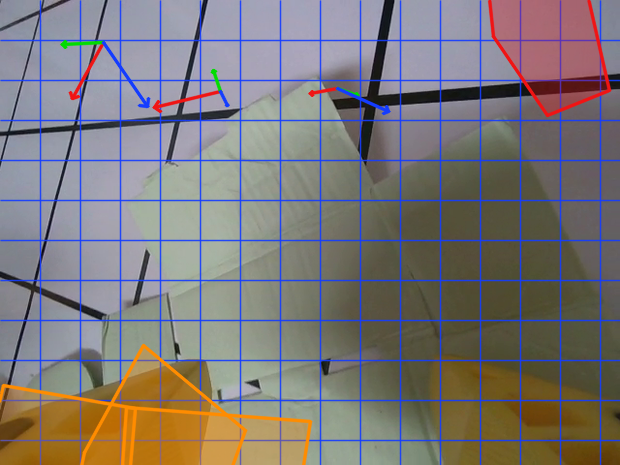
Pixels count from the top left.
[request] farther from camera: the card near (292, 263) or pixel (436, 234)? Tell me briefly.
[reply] The card near (292, 263) is further.
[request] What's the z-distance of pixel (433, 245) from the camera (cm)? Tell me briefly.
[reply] The depth is 10.9 cm.
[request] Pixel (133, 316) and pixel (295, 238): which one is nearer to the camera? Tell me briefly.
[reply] Pixel (295, 238) is closer to the camera.
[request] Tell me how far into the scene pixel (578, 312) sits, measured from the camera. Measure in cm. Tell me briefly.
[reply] Close to 8.9 cm.
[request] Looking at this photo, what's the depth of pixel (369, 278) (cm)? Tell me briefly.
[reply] Pixel (369, 278) sits about 11.8 cm away.
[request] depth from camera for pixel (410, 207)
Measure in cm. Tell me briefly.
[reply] 11.5 cm.
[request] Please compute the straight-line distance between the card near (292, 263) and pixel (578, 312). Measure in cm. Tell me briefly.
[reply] Somewhere around 8.3 cm.
